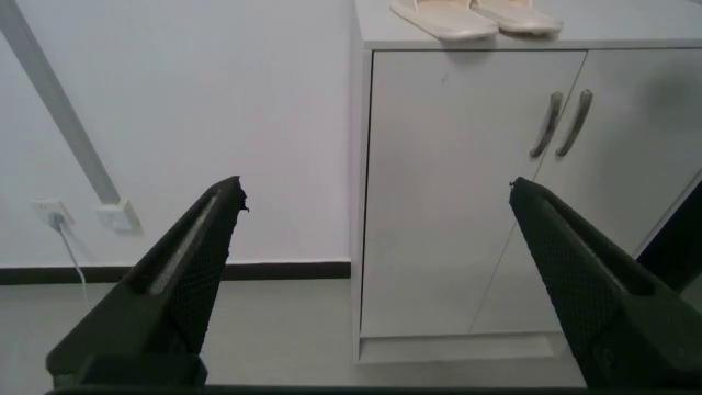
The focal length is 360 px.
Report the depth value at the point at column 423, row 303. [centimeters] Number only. 63.2
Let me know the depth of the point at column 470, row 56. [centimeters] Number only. 35.4
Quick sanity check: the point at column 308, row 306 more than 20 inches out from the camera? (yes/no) yes
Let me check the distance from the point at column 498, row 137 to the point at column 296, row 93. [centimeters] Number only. 35.0
